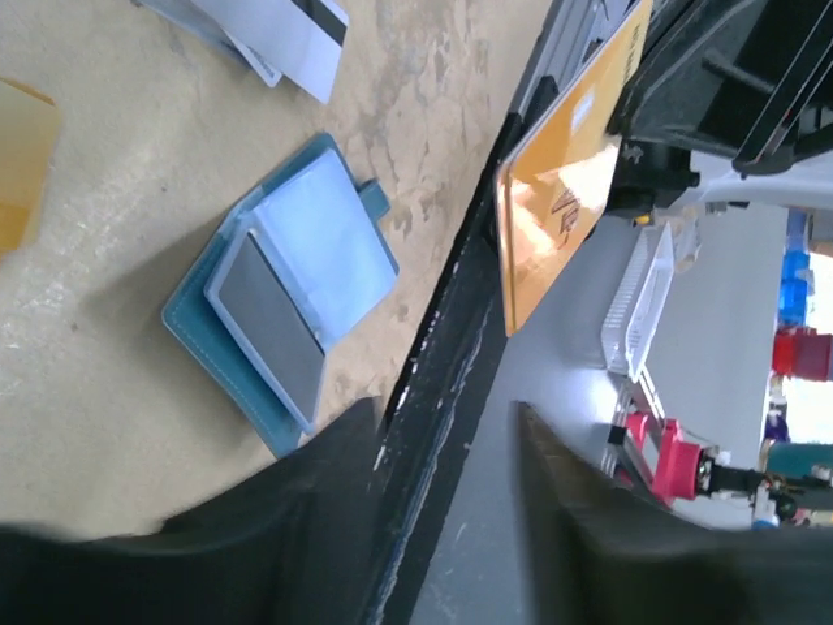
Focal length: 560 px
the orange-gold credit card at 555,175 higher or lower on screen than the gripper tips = higher
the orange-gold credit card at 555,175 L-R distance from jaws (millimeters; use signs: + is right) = +26
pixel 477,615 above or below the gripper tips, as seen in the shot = below
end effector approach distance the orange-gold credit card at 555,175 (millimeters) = 24
